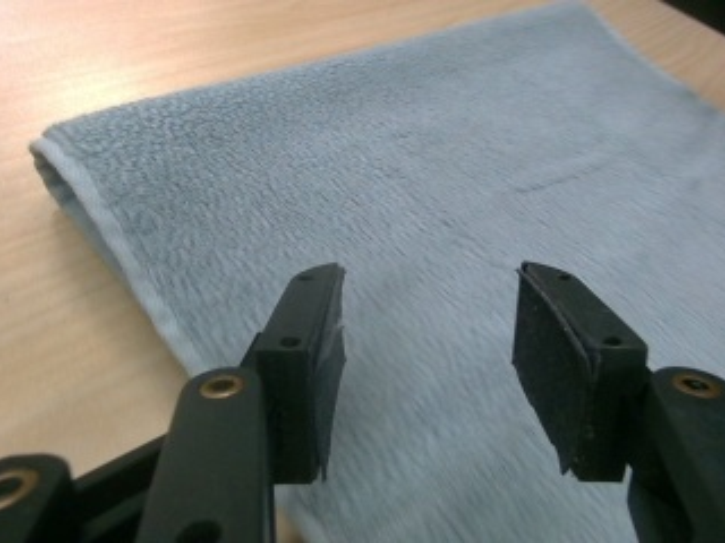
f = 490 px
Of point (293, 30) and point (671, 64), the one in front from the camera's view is point (293, 30).
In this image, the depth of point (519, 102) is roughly 272 millimetres.
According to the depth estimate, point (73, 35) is 234 millimetres from the camera.
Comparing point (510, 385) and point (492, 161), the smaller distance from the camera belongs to point (510, 385).
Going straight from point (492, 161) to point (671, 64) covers 264 millimetres.
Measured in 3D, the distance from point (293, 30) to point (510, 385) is 234 millimetres.
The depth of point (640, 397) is 70 millimetres.
